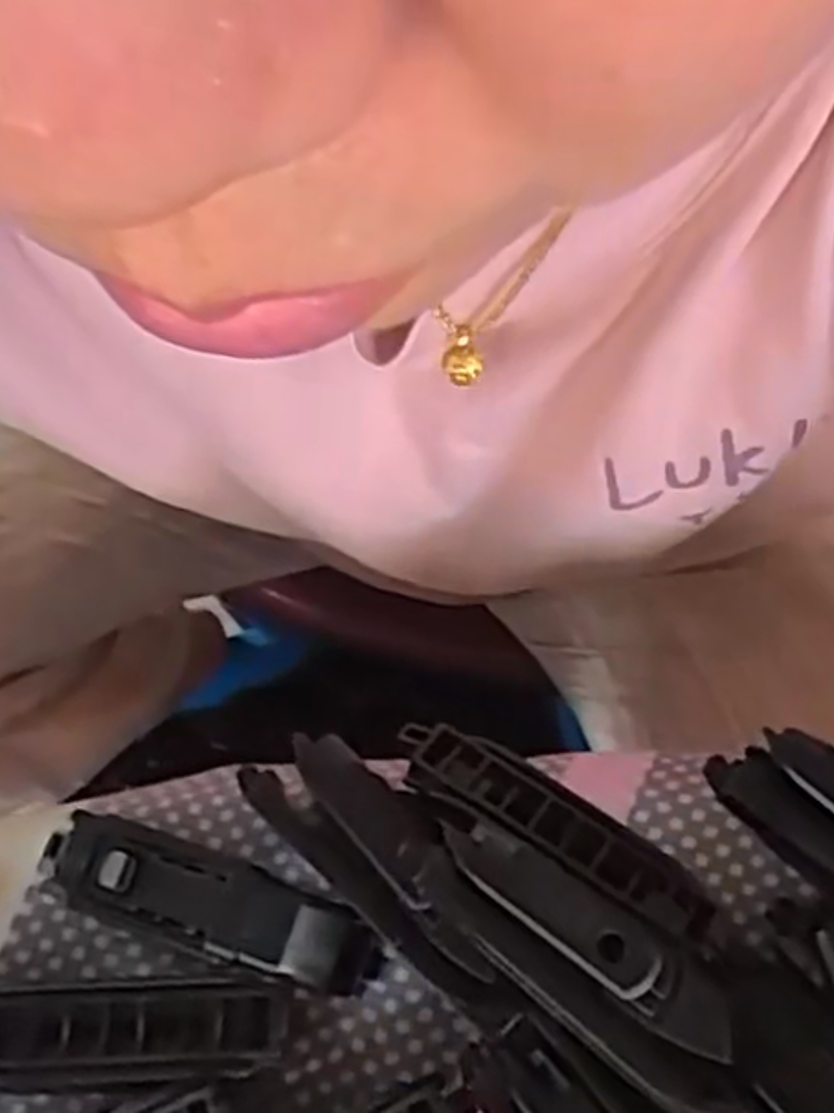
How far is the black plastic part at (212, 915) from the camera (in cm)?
25.3
